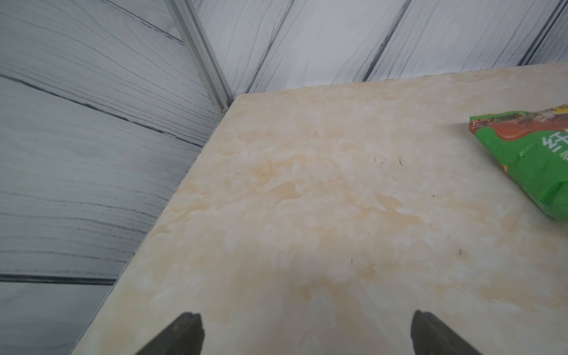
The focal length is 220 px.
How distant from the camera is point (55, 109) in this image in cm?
25.3

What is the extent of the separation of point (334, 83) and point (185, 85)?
262 millimetres

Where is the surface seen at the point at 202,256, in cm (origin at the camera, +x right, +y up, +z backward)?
(-7.8, -7.3, -21.9)

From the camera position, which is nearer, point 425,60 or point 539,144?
point 539,144

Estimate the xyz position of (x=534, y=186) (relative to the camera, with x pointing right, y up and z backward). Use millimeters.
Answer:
(207, -7, -172)

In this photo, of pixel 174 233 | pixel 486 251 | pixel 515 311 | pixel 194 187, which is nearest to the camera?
pixel 515 311

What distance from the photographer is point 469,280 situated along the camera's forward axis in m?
0.15

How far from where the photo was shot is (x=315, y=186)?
0.24 meters

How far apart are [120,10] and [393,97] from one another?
0.38 m

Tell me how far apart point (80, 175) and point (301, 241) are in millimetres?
262

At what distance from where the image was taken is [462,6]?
29.3 centimetres

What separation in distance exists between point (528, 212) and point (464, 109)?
14.7 centimetres

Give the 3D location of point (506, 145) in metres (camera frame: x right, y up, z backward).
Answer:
(0.201, 0.027, -0.192)

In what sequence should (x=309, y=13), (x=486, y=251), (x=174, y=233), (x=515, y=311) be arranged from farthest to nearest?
(x=309, y=13), (x=174, y=233), (x=486, y=251), (x=515, y=311)

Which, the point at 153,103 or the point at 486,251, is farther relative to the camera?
the point at 153,103

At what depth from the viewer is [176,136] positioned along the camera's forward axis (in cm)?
39.4

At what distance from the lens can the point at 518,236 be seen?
163 mm

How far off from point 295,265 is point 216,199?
0.410 feet

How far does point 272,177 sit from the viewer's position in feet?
0.88

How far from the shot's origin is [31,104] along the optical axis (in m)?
0.24

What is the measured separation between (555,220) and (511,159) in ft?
0.18

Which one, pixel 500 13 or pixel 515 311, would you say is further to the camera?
pixel 500 13

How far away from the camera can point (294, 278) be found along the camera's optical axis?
0.18m
